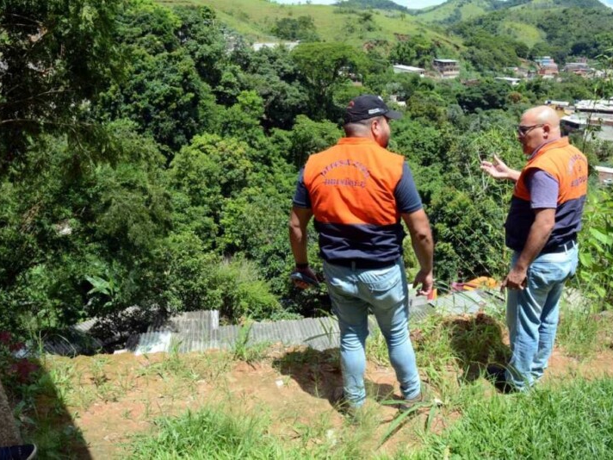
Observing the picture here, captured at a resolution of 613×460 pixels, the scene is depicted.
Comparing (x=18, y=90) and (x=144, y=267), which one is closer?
(x=18, y=90)

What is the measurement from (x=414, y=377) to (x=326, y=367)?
78cm

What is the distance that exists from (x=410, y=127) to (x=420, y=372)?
32936mm

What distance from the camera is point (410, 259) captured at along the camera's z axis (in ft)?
54.9

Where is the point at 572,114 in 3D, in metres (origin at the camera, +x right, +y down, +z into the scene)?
(2.10, -0.91, 4.18)

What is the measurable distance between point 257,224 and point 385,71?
43188 mm

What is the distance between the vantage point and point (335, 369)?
130 inches

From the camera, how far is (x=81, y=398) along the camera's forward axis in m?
2.87

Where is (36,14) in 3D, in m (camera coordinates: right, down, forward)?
(-3.13, -2.50, 6.25)

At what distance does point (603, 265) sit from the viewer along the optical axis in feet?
12.7

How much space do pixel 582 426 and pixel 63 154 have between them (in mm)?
8201

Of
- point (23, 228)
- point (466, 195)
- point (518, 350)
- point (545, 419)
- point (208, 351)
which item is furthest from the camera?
point (466, 195)

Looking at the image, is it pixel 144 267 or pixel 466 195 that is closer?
pixel 144 267

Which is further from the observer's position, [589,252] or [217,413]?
[589,252]

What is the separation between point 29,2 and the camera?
20.3ft

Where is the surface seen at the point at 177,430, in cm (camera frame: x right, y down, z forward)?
(-58, 91, 243)

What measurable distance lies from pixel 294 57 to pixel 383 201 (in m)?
37.3

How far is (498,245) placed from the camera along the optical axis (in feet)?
14.1

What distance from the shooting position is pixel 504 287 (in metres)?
2.84

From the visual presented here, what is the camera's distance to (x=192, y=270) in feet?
41.8

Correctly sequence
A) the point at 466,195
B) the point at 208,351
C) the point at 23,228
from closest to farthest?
the point at 208,351
the point at 23,228
the point at 466,195

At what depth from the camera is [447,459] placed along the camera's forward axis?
2.20 metres

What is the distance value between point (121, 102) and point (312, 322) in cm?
1920
